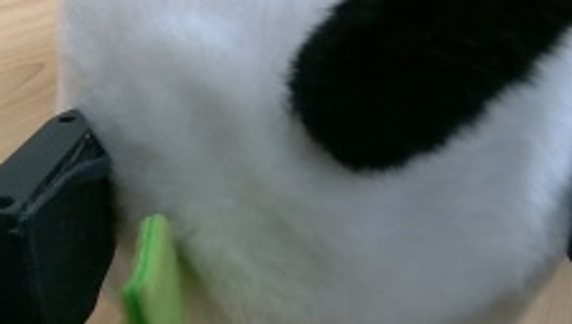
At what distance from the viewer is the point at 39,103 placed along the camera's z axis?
250 millimetres

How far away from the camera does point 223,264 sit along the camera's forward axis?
85 mm

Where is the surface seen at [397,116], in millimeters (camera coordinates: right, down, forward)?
(15, -6, 75)

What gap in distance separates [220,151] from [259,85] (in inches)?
0.46

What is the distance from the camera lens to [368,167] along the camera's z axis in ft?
0.252

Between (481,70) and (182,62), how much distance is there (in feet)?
0.135

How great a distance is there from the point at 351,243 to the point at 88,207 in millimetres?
40

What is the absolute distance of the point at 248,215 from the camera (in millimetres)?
82

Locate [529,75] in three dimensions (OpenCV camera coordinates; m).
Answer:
(0.034, -0.012, 0.076)

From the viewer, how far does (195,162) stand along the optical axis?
0.270 ft

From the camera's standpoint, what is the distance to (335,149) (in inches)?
2.99

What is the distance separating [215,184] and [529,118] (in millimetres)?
46

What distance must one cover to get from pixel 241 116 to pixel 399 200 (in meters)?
0.025

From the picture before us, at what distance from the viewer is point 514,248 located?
0.085m

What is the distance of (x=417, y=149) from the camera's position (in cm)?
7.6

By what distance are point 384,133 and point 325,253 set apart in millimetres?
20

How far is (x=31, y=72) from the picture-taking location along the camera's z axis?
10.31 inches

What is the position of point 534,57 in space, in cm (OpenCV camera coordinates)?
(3.4, -1.4, 7.6)
